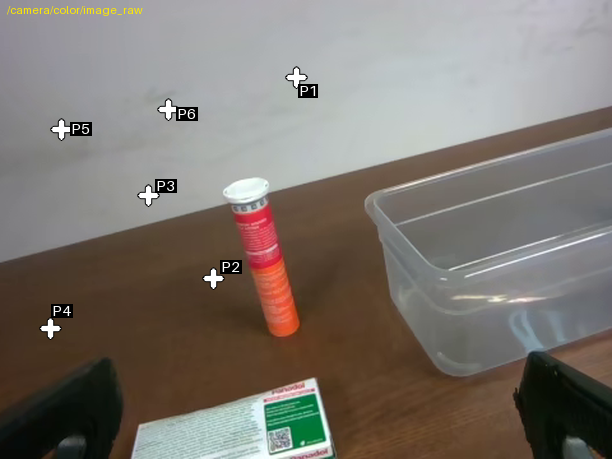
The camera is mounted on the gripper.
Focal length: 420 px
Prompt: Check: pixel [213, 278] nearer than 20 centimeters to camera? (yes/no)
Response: No.

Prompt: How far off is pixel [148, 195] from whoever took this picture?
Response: About 61.6 centimeters.

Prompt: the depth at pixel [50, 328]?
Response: About 44.4 centimeters.

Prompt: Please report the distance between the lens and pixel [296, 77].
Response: About 58.2 centimeters.

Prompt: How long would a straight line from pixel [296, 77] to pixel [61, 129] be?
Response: About 32.0 centimeters.

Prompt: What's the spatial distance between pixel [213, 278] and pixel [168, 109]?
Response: About 25.6 centimeters.

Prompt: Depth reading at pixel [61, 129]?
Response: About 55.6 centimeters.

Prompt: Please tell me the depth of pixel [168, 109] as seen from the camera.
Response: About 56.9 centimeters.

